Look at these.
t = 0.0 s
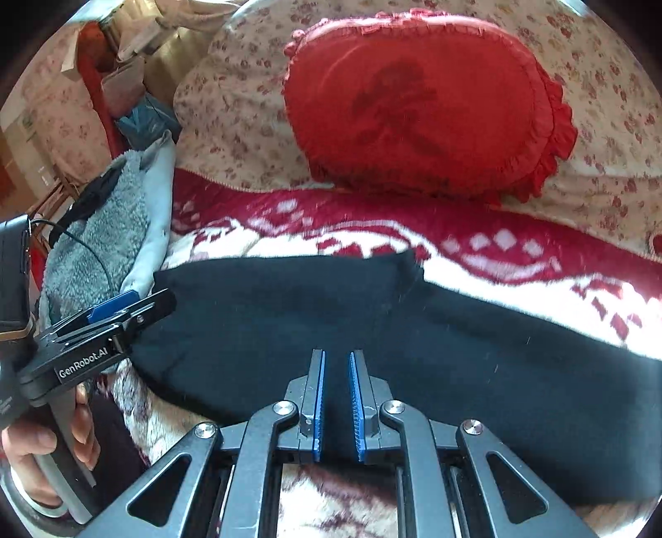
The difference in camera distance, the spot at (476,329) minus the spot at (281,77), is -28.2 cm.
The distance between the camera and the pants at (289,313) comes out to 18.1 cm.
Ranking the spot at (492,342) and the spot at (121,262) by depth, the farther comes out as the spot at (121,262).
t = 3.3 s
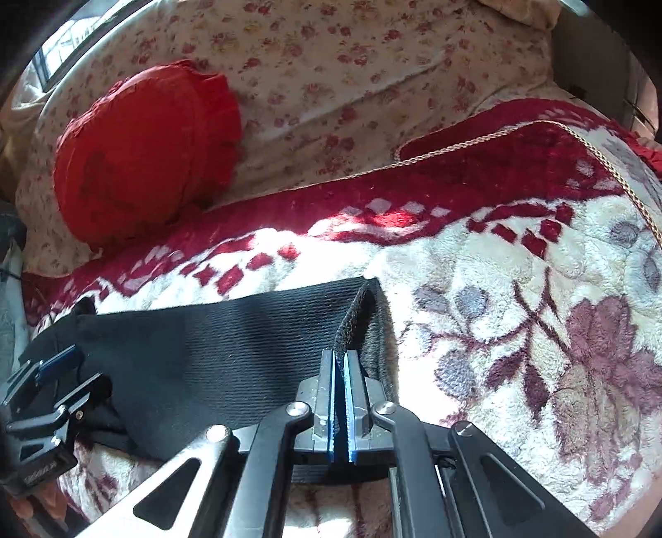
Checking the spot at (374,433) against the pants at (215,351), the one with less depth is the spot at (374,433).
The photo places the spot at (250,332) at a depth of 14.2 cm.
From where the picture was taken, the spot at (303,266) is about 19.4 cm away.
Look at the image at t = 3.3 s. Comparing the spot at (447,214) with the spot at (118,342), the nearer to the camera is the spot at (118,342).
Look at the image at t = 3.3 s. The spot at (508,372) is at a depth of 11.9 cm.
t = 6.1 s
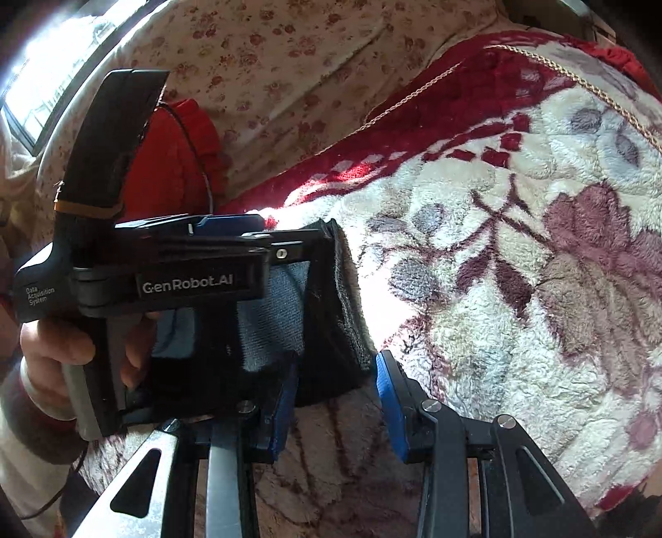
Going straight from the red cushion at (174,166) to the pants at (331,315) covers 37.1 cm.
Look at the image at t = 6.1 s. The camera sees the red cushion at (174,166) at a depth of 30.9 cm.
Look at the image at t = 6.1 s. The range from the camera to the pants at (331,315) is 13.7 cm.
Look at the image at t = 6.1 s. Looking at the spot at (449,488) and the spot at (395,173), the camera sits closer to the spot at (449,488).
